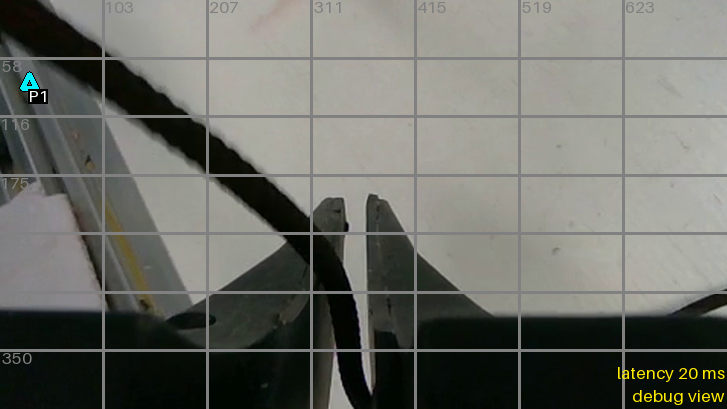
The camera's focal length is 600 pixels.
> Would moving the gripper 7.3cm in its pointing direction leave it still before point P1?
yes
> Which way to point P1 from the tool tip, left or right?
left
